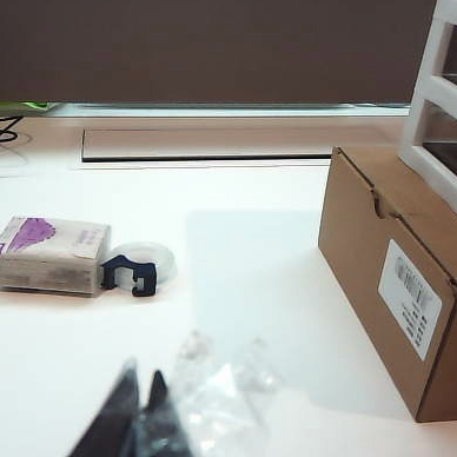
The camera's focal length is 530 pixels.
Prompt: Holding the gripper still, which way must the block at (x=47, y=256) be shifted, right or left as the camera sees it, to end up at the gripper?
Response: Right

Prompt: To drag the block at (x=47, y=256) toward the middle of the image, which side of it do you hold, left or right?
Response: Right

